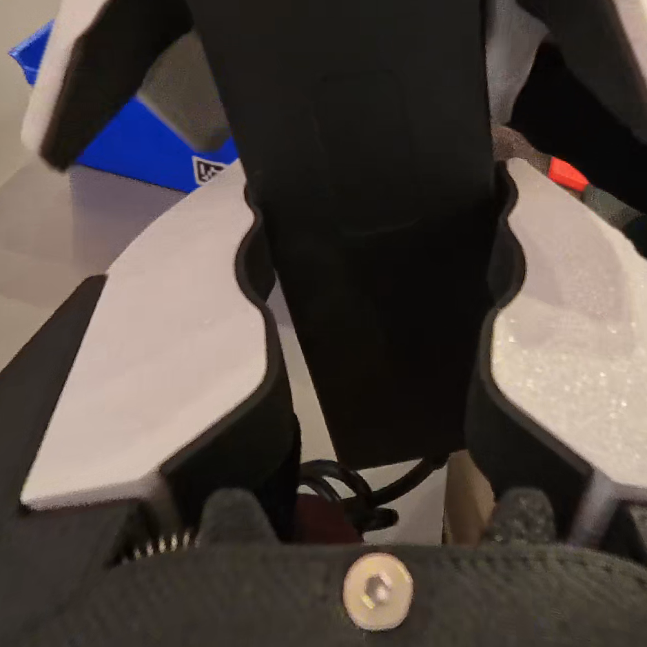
* **the blue bin at (142,139) depth value (inches):** 16.1
* **the spot at (392,475) observed depth (inches):** 13.5
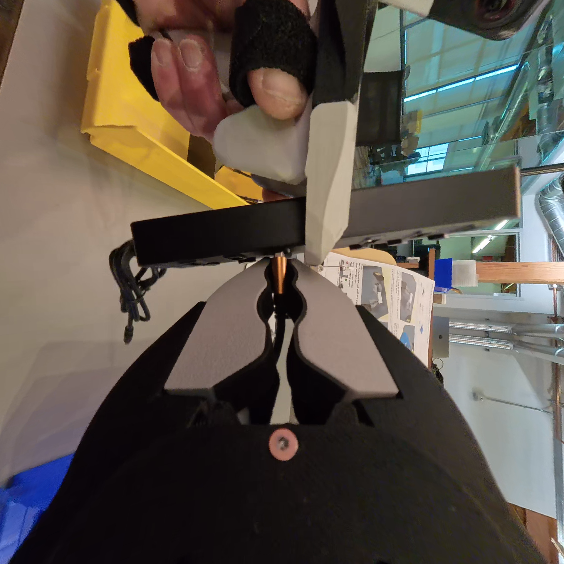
* **the copper-coloured usb plug at (279,279) depth value (inches):** 4.5
* **the hub at (213,235) observed depth (inches):** 4.1
